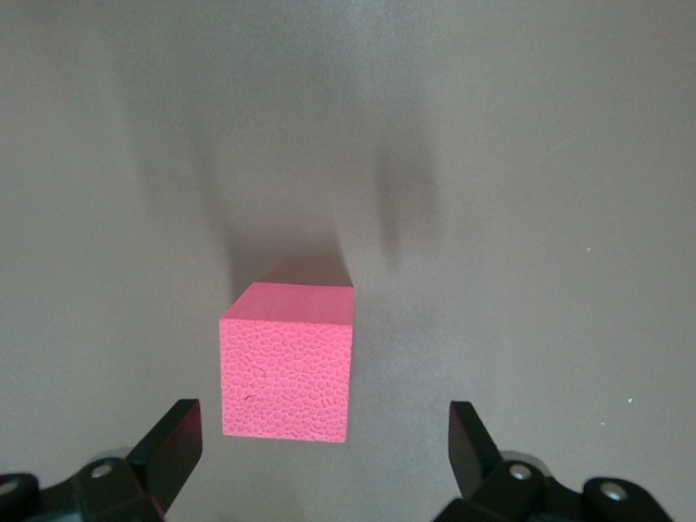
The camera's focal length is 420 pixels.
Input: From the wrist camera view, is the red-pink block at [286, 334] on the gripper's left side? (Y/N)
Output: Y
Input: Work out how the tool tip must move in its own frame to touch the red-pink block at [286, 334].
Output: left 1.9 cm, up 2.9 cm, forward 2.8 cm
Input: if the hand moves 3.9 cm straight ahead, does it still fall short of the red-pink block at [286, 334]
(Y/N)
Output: N
